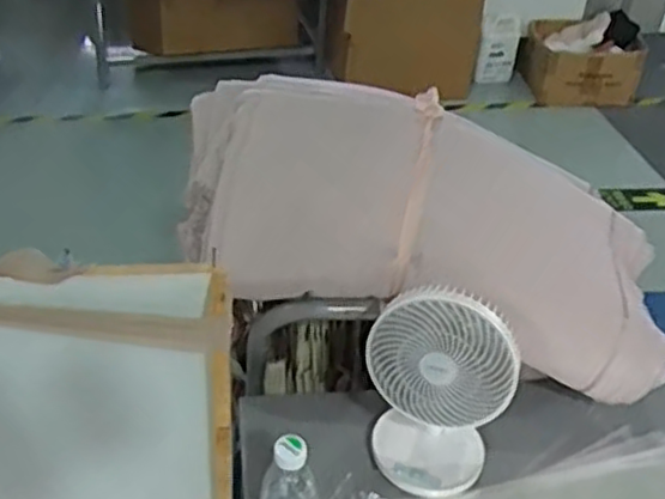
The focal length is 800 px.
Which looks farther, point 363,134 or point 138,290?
point 363,134

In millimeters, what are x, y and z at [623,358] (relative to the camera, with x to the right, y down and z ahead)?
(352, 132, 1011)

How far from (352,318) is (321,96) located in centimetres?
30.4

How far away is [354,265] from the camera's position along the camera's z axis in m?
0.992

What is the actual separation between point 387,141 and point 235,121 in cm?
21.0

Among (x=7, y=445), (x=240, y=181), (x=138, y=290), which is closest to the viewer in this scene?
(x=138, y=290)

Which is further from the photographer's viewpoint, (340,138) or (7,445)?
(340,138)

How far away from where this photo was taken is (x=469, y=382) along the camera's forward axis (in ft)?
2.845

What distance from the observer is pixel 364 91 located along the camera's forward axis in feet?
3.627

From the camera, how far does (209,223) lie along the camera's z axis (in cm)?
103.4

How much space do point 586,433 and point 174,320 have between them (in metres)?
0.614

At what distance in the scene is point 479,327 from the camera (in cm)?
84.0

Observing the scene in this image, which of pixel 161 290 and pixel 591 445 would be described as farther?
pixel 591 445

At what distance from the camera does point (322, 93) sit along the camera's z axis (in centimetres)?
109.7

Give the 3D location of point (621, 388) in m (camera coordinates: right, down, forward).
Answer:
(0.354, 0.170, 1.024)

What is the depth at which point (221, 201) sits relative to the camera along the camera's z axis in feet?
3.365

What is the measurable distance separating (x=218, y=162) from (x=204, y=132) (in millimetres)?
128

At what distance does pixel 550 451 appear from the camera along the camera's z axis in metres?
1.040

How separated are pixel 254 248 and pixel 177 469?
305mm

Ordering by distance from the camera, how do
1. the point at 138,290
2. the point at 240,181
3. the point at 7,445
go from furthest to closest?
1. the point at 240,181
2. the point at 7,445
3. the point at 138,290

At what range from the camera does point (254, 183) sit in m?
1.026

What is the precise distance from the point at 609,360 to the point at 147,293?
1.892ft

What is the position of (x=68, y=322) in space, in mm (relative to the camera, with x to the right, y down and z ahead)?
(-248, 69, 742)
